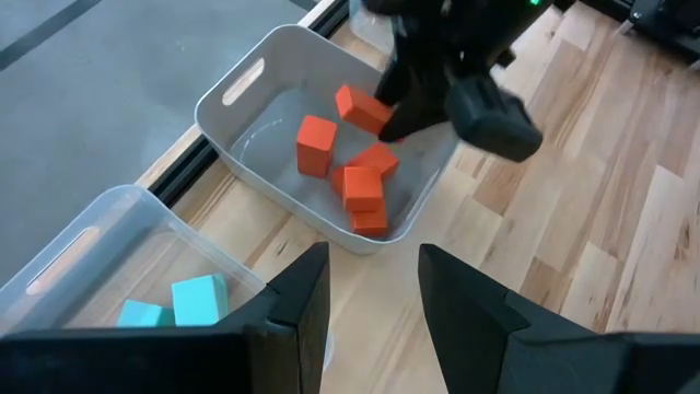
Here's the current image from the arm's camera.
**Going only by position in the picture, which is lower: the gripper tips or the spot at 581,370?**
the spot at 581,370

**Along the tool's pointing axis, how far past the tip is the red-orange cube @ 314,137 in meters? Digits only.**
0.205

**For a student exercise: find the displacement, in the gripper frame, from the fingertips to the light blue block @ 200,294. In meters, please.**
left: 0.122 / down: 0.098 / forward: 0.122

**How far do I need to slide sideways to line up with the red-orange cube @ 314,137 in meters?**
left: 0.043

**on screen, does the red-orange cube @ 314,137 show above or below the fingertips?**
above

